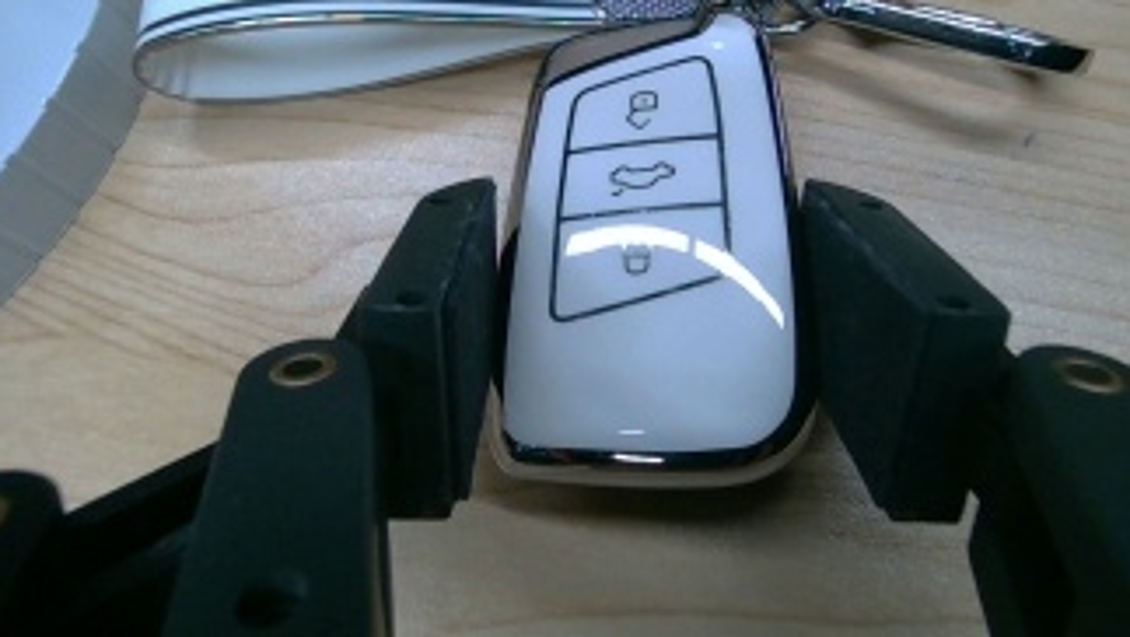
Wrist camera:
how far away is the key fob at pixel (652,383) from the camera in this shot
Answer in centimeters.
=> 7.8
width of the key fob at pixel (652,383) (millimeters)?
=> 33
